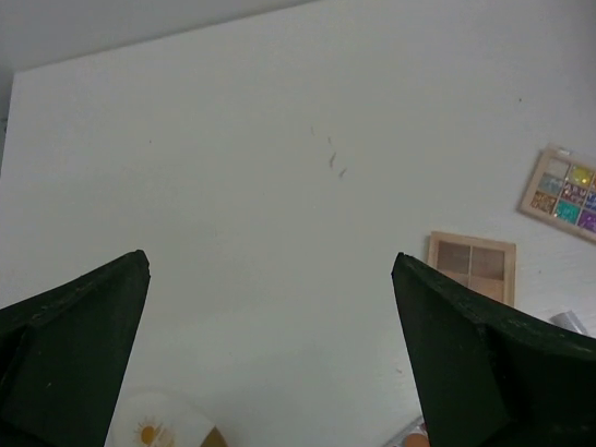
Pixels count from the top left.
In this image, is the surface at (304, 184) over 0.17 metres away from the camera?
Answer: yes
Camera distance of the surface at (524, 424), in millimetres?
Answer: 70
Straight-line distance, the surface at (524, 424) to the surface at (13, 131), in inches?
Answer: 22
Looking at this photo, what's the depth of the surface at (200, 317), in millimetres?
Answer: 367
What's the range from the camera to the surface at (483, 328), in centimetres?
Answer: 8
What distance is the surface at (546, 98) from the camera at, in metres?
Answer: 0.41
